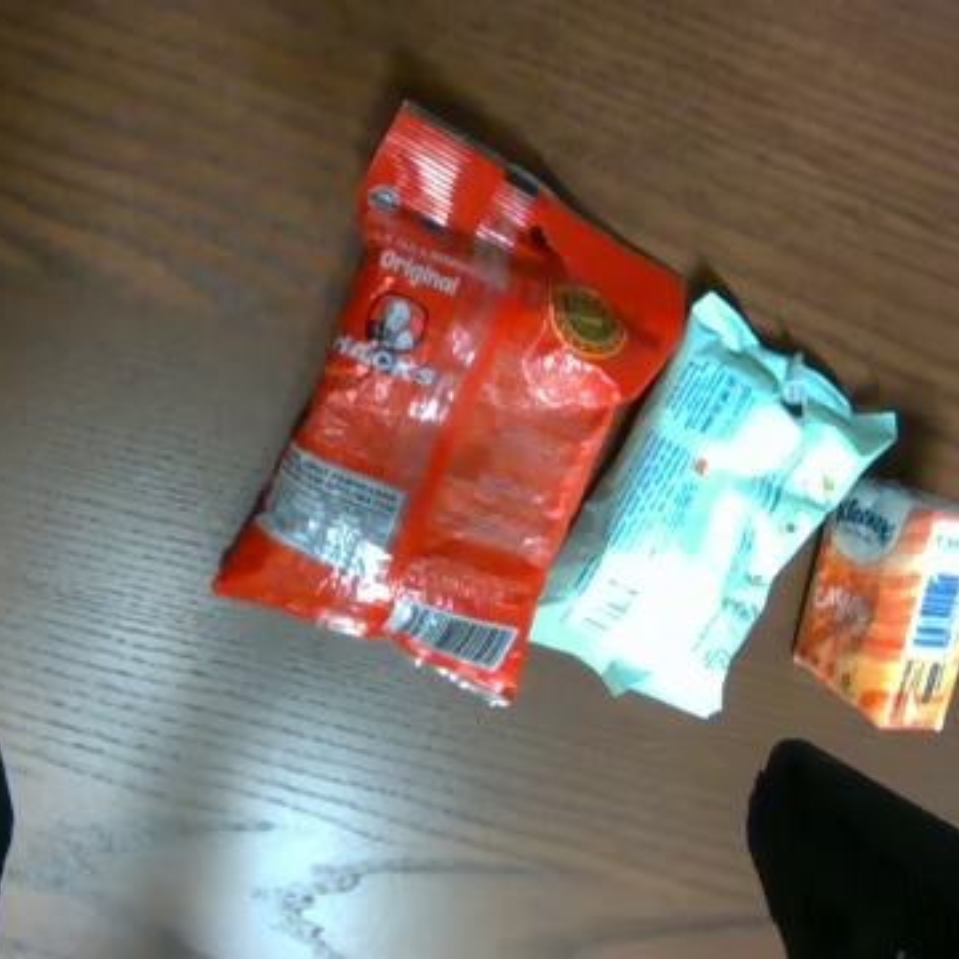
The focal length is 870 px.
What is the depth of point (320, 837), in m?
0.330
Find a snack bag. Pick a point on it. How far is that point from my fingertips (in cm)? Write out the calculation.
Where the fingertips would meet: pixel (363, 787), depth ≈ 9.5 cm
Snack bag: pixel (512, 318), depth ≈ 25.8 cm
Forward = object depth - fingertip depth = 25.8 - 9.5 = 16.3 cm
Right of the fingertips ≈ 4.3 cm
Down from the fingertips ≈ -8.2 cm
Straight-line distance = √(forward² + right² + down²) = √(16.3² + 4.3² + (-8.2)²) = 18.7 cm
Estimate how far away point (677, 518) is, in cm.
28.4
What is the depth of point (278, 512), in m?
0.273
